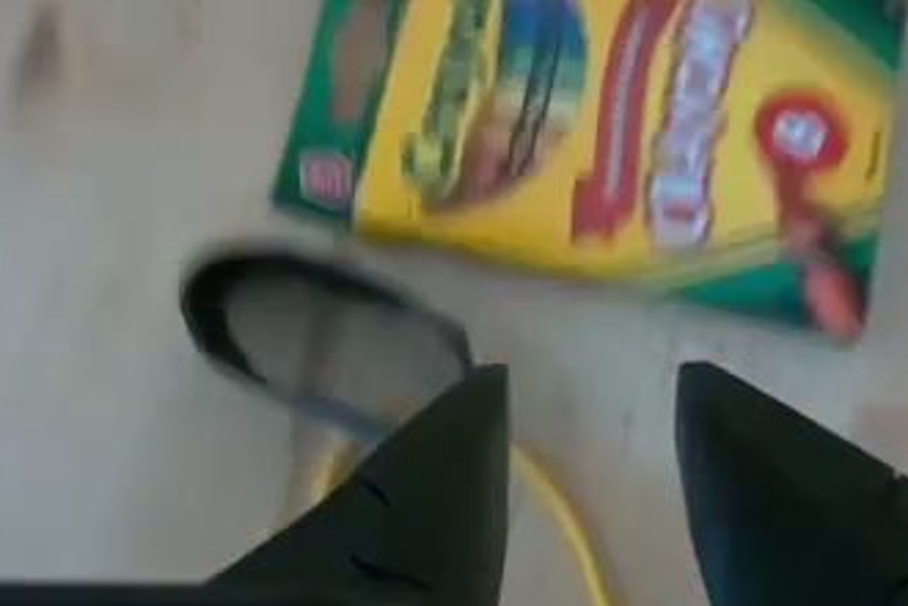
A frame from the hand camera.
Report the distance the yellow-and-green crayon box at x=598, y=108 lies ahead of the fingertips along the gripper's heading. Tell me briefly.
0.069 m ahead.
Tell me if the tool tip is pointed at the yellow-and-green crayon box at x=598, y=108 with no more than 0.045 m of miss. True or false?
True.
